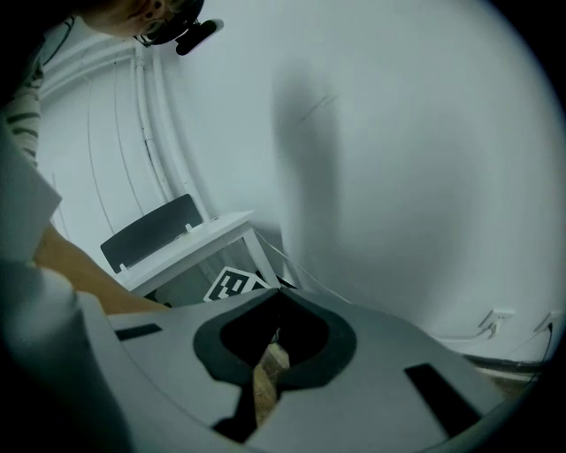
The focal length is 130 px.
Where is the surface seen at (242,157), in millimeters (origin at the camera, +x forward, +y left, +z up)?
(631, 197, 329)

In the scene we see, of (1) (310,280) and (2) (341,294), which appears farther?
(1) (310,280)

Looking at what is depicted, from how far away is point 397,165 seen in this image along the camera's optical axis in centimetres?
21.3

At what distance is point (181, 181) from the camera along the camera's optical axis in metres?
0.861

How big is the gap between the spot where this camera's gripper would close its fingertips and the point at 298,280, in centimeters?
82.6

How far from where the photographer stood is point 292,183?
47.7cm

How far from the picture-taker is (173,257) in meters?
0.381

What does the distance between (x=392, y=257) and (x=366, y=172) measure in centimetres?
25.3

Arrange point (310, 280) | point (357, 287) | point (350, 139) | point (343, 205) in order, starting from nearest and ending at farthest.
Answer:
point (350, 139) → point (343, 205) → point (357, 287) → point (310, 280)

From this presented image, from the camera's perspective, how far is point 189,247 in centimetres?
41.3

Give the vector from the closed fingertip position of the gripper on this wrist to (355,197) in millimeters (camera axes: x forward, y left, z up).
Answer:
(219, -205, 119)

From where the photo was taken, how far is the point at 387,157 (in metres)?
0.221

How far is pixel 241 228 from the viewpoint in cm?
52.9

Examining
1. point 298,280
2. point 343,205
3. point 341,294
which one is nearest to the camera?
point 343,205

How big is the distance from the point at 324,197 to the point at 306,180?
0.268 feet

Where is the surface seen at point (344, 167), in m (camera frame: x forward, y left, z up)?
(0.308, -0.160, 0.139)

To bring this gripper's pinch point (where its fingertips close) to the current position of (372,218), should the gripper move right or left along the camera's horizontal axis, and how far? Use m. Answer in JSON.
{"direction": "right", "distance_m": 0.250}

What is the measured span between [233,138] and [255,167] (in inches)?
8.78

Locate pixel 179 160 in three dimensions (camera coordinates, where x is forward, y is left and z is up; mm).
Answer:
(831, 781, 476)

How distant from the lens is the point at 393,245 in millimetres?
295

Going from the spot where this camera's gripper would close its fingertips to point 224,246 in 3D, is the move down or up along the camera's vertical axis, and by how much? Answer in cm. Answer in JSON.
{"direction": "down", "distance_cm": 4.1}

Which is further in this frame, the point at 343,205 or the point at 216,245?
the point at 216,245

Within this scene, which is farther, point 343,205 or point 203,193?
point 203,193

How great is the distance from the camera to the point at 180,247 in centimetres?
46.8

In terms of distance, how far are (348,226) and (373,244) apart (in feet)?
0.299

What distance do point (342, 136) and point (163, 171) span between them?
1193mm

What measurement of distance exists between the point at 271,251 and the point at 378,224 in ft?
2.433
